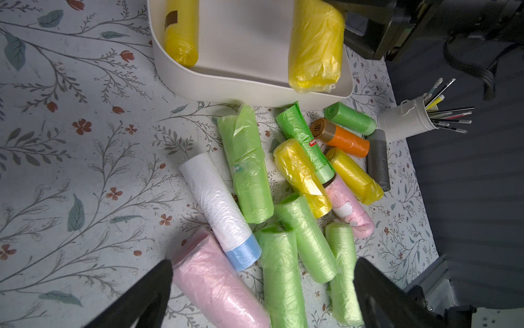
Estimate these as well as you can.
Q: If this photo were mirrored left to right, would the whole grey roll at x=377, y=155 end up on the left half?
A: yes
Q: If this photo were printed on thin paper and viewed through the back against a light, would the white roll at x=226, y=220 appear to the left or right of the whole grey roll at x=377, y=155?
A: right
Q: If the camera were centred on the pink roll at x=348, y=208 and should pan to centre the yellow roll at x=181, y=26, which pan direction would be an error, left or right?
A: right
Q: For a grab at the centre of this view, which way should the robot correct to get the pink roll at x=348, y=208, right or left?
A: right
